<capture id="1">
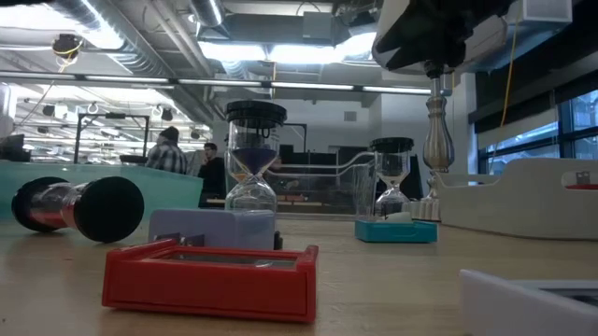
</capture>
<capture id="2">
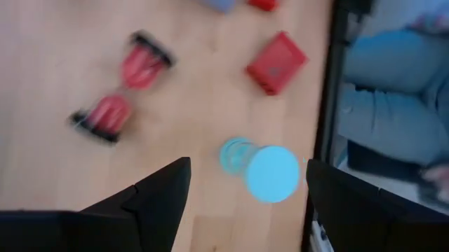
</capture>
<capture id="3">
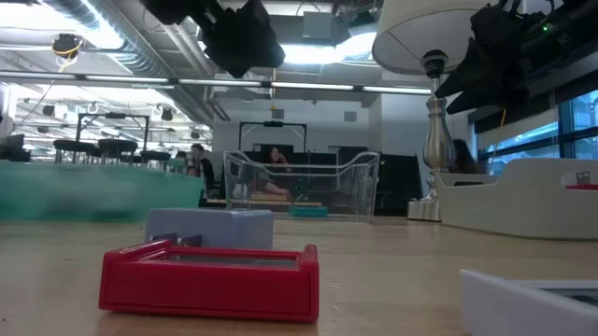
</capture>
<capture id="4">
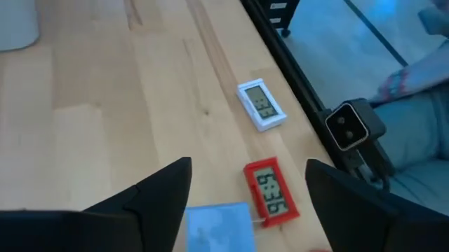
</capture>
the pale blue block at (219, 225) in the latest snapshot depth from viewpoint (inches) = 7.4
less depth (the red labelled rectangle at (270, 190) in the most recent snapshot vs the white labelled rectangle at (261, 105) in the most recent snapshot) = red labelled rectangle
